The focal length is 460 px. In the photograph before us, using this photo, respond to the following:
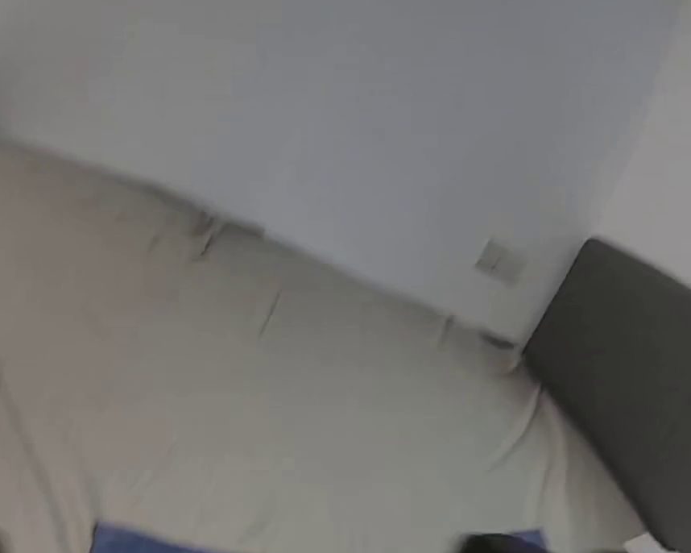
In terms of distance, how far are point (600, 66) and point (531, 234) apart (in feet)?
2.134

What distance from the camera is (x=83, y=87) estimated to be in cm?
122.6

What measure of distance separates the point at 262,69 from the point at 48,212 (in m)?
0.757

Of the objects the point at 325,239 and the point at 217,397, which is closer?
the point at 217,397

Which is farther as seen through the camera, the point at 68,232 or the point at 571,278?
the point at 571,278

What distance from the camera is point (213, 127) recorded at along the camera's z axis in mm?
1320

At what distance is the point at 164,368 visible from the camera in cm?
60.0

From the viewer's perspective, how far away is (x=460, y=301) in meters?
1.565

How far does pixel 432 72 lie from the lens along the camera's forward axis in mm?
1337

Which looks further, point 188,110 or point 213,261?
point 188,110

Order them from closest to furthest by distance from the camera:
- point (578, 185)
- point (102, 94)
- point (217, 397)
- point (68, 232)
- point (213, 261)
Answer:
point (217, 397) → point (68, 232) → point (213, 261) → point (102, 94) → point (578, 185)

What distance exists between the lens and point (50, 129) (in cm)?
124.8

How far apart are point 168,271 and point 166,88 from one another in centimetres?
70.3

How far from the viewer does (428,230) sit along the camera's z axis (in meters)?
1.483

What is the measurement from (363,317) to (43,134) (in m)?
1.191

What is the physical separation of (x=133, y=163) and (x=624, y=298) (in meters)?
1.571

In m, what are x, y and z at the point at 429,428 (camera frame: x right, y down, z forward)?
(0.168, 0.281, 0.837)

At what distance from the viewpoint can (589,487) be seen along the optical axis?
37.10 inches

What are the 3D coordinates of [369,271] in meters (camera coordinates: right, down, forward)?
(0.078, -0.017, 1.504)

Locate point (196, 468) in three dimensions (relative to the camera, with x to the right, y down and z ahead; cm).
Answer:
(-15.9, 21.5, 46.1)

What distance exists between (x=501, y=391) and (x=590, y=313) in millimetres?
440

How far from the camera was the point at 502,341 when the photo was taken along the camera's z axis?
5.334 ft

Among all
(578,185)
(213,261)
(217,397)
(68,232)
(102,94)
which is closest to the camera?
(217,397)
